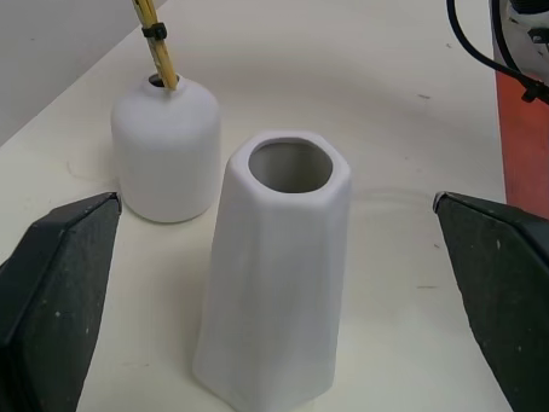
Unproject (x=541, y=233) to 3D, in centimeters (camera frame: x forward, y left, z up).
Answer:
(7.9, -4.2, -0.4)

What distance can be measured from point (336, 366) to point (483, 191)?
18.4 centimetres

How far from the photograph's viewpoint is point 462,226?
9.8cm

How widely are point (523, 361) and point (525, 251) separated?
1.7cm

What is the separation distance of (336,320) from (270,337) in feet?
0.11

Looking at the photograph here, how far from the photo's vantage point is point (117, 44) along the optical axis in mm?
468

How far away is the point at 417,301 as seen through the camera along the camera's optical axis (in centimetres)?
29.1

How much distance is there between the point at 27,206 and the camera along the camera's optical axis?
1.031 ft

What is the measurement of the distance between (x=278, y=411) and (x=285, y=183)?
119mm

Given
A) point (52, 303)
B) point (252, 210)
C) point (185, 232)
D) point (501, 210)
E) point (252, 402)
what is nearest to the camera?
point (52, 303)

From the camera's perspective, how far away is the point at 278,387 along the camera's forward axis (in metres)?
0.23

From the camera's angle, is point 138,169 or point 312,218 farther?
point 138,169

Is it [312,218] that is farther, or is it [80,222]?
[312,218]

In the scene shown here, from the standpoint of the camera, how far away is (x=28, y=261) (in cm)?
6.7

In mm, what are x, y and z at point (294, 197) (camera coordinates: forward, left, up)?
(165, -7, 3)

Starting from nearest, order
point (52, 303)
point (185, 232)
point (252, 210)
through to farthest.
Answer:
point (52, 303) < point (252, 210) < point (185, 232)

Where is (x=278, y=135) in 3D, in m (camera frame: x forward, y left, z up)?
(0.174, -0.001, 0.026)

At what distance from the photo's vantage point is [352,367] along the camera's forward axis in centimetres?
26.0

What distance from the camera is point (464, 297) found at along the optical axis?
9.8 centimetres

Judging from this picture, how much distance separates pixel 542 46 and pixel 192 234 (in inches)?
9.88

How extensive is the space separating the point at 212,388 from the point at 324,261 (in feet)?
0.33

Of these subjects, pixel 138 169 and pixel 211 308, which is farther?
pixel 138 169

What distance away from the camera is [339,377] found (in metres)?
0.26
